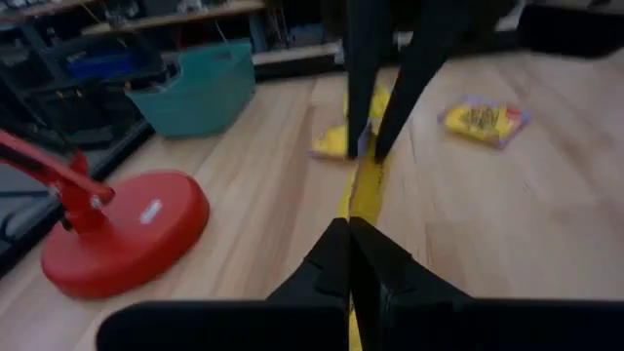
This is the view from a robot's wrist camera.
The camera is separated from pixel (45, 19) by 286.8 cm.
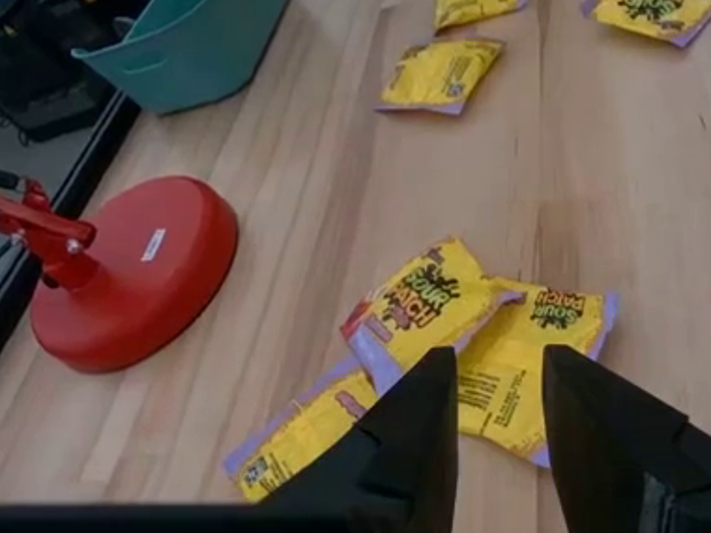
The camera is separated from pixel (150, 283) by 38.6 cm.
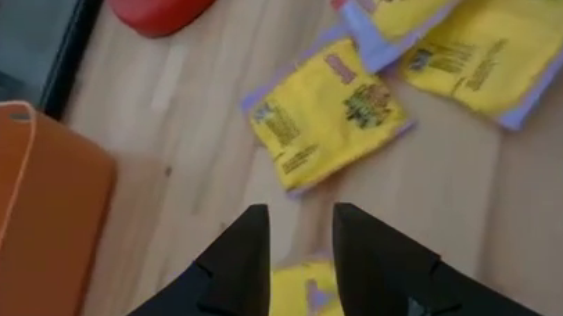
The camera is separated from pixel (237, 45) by 31.8 cm.
